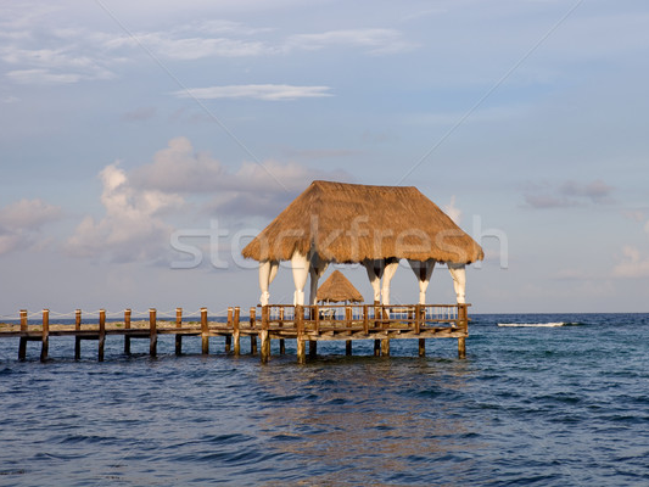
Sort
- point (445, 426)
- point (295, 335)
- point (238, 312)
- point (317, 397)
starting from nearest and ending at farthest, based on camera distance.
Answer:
1. point (445, 426)
2. point (317, 397)
3. point (295, 335)
4. point (238, 312)

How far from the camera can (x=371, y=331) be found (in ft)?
99.7

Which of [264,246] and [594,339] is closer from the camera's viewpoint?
[264,246]

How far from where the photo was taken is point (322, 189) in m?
33.6

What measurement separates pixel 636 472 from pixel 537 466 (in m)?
1.81

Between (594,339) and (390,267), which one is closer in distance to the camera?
(390,267)

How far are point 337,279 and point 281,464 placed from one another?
1596 inches

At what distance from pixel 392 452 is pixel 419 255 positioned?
1733 centimetres

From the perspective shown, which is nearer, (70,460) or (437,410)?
(70,460)

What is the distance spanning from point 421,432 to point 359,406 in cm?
381

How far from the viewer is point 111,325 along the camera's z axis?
241 ft

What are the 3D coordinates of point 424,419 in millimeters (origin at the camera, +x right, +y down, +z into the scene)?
(2531, 4460, 19504)

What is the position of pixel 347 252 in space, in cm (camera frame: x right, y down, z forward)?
(93, 37, 3089)

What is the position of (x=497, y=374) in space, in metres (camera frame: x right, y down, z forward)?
(6.88, 5.21, 30.55)

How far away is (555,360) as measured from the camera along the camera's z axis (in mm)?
39850

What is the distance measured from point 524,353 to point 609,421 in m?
27.0

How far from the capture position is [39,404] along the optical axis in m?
23.1

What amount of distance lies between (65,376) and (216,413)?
12.6m

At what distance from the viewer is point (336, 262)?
31418 millimetres

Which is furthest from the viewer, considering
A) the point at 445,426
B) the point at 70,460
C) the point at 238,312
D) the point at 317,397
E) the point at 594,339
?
the point at 594,339

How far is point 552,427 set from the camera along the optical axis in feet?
61.6

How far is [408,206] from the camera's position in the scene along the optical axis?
35155 mm

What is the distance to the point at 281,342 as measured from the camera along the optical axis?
37.4 metres
